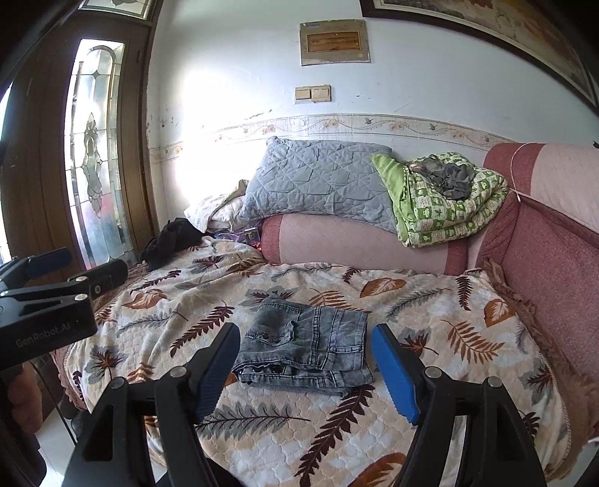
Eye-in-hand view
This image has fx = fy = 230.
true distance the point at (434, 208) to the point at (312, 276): 0.448 m
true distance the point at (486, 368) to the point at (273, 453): 0.442 m
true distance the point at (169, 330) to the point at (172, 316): 0.046 m
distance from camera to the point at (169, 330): 0.470 m
